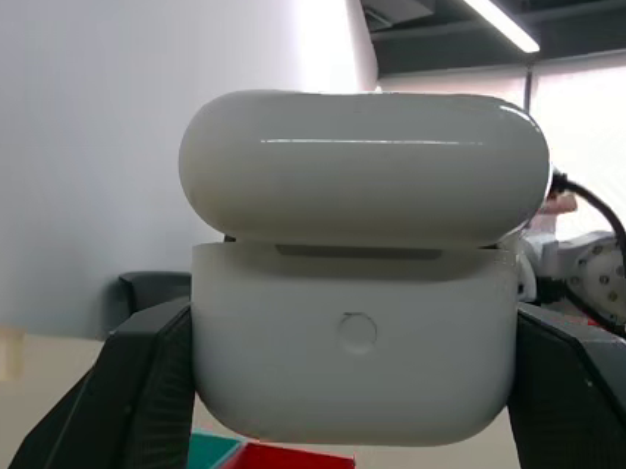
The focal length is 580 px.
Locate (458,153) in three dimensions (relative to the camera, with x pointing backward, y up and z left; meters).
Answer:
(-0.074, 0.010, -0.018)

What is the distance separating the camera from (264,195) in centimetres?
7.7

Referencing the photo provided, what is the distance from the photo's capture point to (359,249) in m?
0.086

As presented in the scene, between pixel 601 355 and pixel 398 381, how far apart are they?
28 millimetres

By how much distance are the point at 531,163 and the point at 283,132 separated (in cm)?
3.2

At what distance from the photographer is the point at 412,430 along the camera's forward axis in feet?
0.278

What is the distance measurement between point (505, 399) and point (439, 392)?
0.012 m

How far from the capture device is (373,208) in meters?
0.076

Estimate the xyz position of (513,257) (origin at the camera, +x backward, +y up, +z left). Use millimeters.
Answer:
(-89, -4, -30)

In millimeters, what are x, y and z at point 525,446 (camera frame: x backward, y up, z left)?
(-87, -33, -33)

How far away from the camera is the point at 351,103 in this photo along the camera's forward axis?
3.05 inches

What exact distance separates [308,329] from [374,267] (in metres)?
0.013

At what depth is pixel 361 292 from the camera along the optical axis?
0.278ft

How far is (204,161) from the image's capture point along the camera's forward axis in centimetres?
7.8

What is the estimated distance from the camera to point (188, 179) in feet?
0.264

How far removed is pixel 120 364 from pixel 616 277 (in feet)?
1.169

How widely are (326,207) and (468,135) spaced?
20 mm

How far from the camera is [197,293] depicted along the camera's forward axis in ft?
0.299
